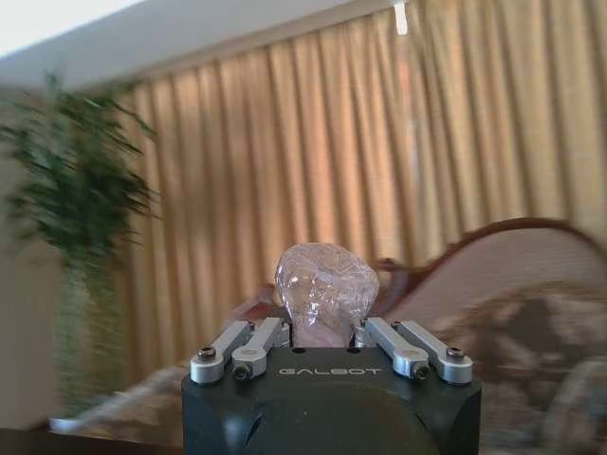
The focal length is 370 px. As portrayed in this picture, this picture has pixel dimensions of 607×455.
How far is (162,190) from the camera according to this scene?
238.1 cm

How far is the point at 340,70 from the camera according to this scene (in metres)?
2.02

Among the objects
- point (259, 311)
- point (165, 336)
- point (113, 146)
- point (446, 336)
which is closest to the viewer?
point (446, 336)

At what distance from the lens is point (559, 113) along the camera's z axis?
5.528 feet

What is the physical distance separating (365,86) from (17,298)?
2324 millimetres

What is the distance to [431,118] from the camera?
1854 millimetres

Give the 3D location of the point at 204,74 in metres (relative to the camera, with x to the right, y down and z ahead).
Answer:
(-0.587, -0.961, 2.289)

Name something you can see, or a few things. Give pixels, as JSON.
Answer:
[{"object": "bottle", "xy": [325, 282]}]

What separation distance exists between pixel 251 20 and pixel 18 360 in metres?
2.30

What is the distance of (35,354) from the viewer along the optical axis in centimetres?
223.5

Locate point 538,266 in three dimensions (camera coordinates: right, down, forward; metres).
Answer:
(0.810, 0.127, 1.248)

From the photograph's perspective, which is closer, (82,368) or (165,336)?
(82,368)

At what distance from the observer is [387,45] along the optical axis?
6.296ft

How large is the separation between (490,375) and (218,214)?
1.66m

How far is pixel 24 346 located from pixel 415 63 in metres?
2.72

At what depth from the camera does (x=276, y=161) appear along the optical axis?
2.14m

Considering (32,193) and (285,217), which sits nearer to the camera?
(32,193)

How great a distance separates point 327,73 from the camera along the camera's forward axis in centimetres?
204.1
